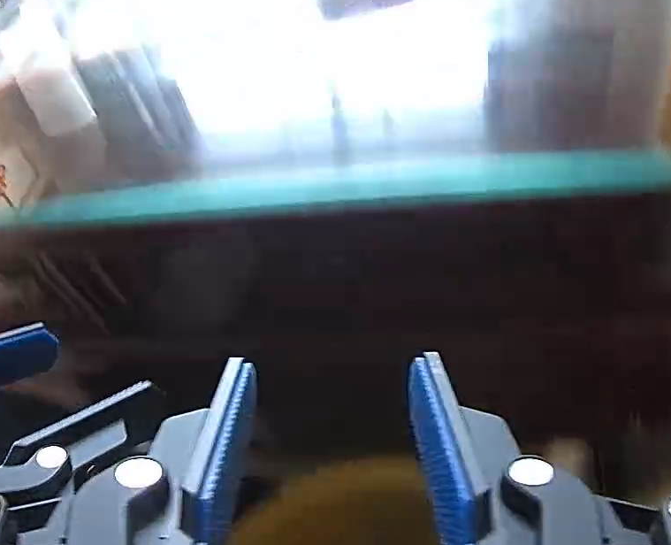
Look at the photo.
Comparing the spot at pixel (615, 472) with the spot at pixel (125, 306), the nearer to the camera is the spot at pixel (125, 306).
The range from the camera to the spot at pixel (363, 266) is 0.254 metres.
Along the camera's viewing axis, the spot at pixel (175, 371) is 0.348 metres out.
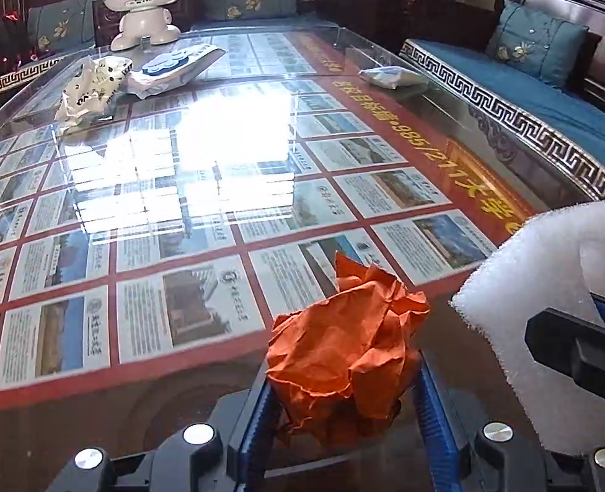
Comparing the spot at pixel (219, 141) with the spot at pixel (514, 3), the nearer to the camera is the spot at pixel (219, 141).
The range from the camera to the spot at pixel (599, 455) is 0.051 metres.
Along the camera's viewing axis, the spot at pixel (588, 29) is 1.051 metres out.
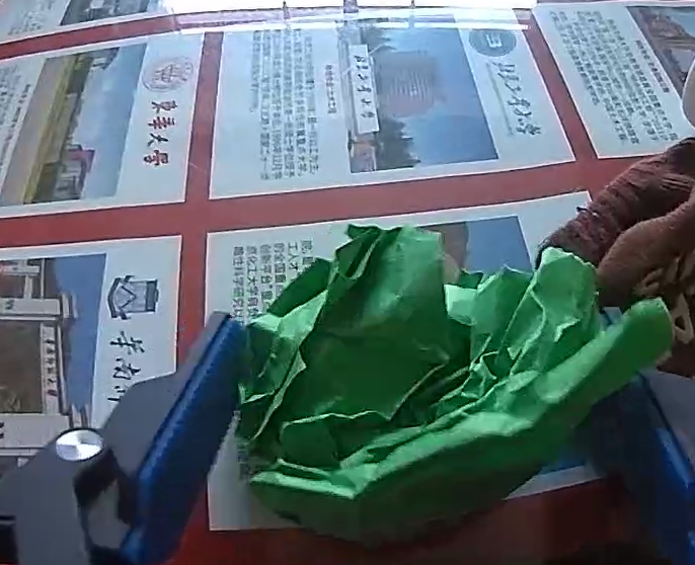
Comparing the spot at pixel (80, 503) with the spot at pixel (473, 91), the nearer to the camera is the spot at pixel (80, 503).
The range from the camera to the spot at pixel (164, 215) is 0.155 metres.
Along the camera's viewing axis, the spot at pixel (522, 539) is 0.112 metres out.
